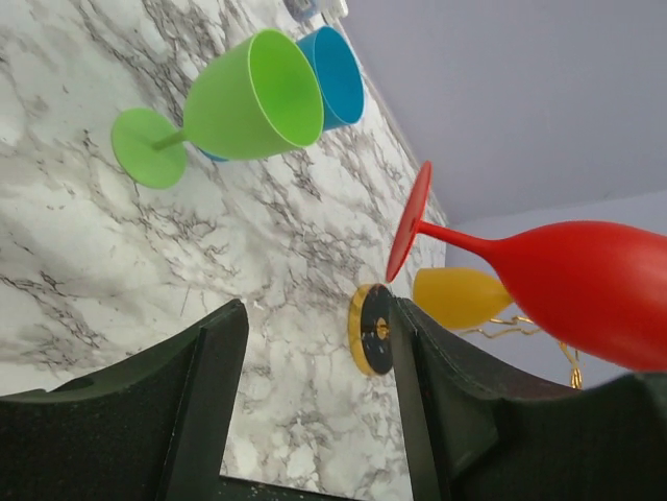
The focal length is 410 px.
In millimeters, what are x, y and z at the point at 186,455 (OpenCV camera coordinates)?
(-32, 43, 87)

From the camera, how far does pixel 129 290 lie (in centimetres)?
34.5

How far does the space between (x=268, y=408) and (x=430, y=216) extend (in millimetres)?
719

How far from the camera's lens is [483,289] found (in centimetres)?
48.3

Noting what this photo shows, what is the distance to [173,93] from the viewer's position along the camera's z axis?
1.332 feet

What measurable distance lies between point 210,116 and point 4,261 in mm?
169

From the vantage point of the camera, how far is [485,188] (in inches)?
41.66

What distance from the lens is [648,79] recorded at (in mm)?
726

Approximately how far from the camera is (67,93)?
0.319 m

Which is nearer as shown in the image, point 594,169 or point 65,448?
point 65,448

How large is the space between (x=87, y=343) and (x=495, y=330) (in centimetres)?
88.4

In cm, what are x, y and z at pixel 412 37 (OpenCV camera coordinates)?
(13.9, -40.5, 75.1)

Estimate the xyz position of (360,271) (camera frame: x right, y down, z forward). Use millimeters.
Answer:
(38, 27, 693)

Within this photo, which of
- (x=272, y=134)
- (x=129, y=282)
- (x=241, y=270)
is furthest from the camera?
(x=241, y=270)

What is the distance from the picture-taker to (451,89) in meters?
0.827

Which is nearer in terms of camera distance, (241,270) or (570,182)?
(241,270)

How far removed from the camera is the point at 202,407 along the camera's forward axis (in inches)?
3.84

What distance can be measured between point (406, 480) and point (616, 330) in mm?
665

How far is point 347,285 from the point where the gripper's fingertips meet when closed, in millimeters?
505

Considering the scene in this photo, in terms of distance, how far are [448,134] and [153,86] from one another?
70.0cm

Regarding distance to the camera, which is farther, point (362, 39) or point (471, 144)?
point (471, 144)

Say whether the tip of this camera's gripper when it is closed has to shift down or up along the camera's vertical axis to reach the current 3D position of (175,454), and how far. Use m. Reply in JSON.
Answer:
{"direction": "down", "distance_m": 0.021}

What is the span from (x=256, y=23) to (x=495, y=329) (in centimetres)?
81.6

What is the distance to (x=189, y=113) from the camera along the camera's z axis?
0.985ft

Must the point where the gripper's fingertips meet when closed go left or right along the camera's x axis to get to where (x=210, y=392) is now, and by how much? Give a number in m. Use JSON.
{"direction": "left", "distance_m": 0.025}

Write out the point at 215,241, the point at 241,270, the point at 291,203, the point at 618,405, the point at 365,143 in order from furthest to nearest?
the point at 365,143, the point at 291,203, the point at 241,270, the point at 215,241, the point at 618,405

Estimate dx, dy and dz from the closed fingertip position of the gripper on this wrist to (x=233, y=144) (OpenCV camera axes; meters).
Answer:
(-0.067, -0.099, 0.145)
